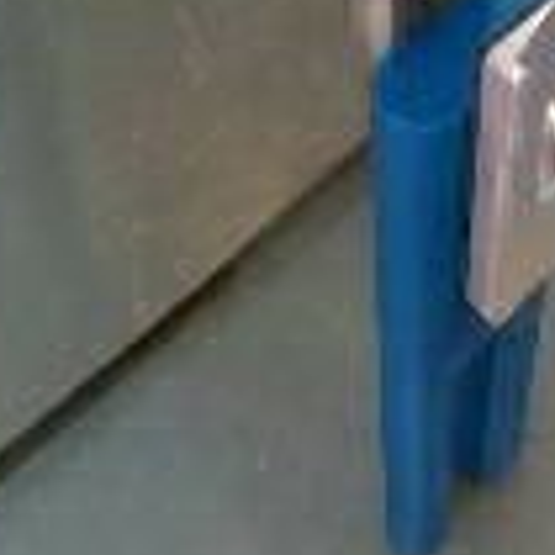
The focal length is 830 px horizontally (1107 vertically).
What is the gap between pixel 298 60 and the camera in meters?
0.25

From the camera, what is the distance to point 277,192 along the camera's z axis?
0.818 feet

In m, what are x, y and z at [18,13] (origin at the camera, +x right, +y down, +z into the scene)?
(-0.064, -0.049, 0.227)

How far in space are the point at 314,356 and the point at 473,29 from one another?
0.11m

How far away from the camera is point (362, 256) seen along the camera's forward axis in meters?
0.25

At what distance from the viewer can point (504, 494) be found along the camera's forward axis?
19.7 centimetres

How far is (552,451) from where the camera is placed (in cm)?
20.0

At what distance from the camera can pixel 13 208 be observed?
0.735 ft

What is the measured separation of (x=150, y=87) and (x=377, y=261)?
0.365 ft

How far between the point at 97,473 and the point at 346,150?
10.2 centimetres

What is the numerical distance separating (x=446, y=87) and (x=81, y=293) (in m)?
0.13

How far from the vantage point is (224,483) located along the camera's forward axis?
0.21 metres

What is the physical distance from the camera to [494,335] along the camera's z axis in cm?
17.2

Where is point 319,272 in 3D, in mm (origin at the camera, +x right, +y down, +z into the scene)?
(13, -1, 246)

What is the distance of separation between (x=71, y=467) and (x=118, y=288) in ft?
0.12

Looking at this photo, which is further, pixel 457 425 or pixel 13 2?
pixel 13 2

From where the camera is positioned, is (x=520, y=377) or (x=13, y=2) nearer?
(x=520, y=377)

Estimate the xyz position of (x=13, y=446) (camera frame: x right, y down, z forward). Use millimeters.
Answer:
(-67, 33, 224)

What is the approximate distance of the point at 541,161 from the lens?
4.80 inches

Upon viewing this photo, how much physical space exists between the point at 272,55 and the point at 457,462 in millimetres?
106
